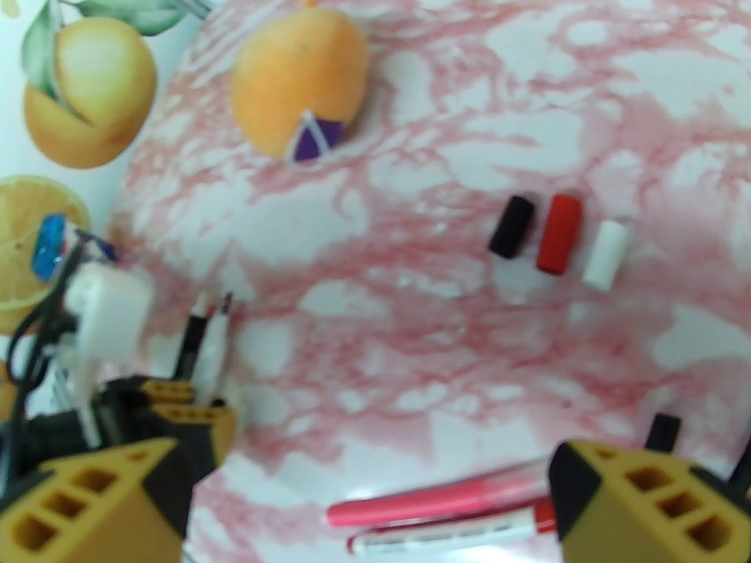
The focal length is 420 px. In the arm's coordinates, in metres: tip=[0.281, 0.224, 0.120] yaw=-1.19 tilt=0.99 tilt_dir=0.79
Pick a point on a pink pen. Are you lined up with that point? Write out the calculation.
Pink pen: at (512, 486)
Where the gripper would land if it went straight down: (505, 450)
Gap right in the image ≈ 0.005 m
Gap up in the image ≈ -0.018 m
Image right, in the arm's axes = (cos(yaw), sin(yaw)) = (cos(-1.19), sin(-1.19)) = (0.372, -0.928)
Image up, in the arm's axes = (-sin(yaw), cos(yaw)) = (0.928, 0.372)
Move = gap right · image right + gap up · image up = 0.005 · (0.372, -0.928) + (-0.018) · (0.928, 0.372) = (-0.015, -0.011) m
Target = tip + move = (0.281, 0.224) + (-0.015, -0.011) = (0.266, 0.213) m
Distance to move = √((-0.015)² + (-0.011)²) = 0.019 m
Lined up (within 0.02 m)? 0.019 < 0.02, so yes
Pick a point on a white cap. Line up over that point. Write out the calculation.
White cap: at (612, 241)
Where the gripper would land if it went straight down: (505, 450)
Gap right in the image ≈ 0.067 m
Gap up in the image ≈ 0.087 m
Image right, in the arm's axes = (cos(yaw), sin(yaw)) = (cos(-1.19), sin(-1.19)) = (0.372, -0.928)
Image up, in the arm's axes = (-sin(yaw), cos(yaw)) = (0.928, 0.372)
Move = gap right · image right + gap up · image up = 0.067 · (0.372, -0.928) + 0.087 · (0.928, 0.372) = (0.106, -0.030) m
Target = tip + move = (0.281, 0.224) + (0.106, -0.030) = (0.387, 0.194) m
Distance to move = √(0.106² + (-0.030)²) = 0.110 m
Lined up to begin with (within 0.02 m)? 0.110 ≥ 0.02, so no
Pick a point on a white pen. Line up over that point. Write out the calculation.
White pen: at (208, 368)
Where the gripper would land if it went straight down: (505, 450)
Gap right in the image ≈ -0.204 m
Gap up in the image ≈ 0.057 m
Image right, in the arm's axes = (cos(yaw), sin(yaw)) = (cos(-1.19), sin(-1.19)) = (0.372, -0.928)
Image up, in the arm's axes = (-sin(yaw), cos(yaw)) = (0.928, 0.372)
Move = gap right · image right + gap up · image up = -0.204 · (0.372, -0.928) + 0.057 · (0.928, 0.372) = (-0.023, 0.211) m
Target = tip + move = (0.281, 0.224) + (-0.023, 0.211) = (0.258, 0.435) m
Distance to move = √((-0.023)² + 0.211²) = 0.212 m
Lined up to begin with (within 0.02 m)? 0.212 ≥ 0.02, so no
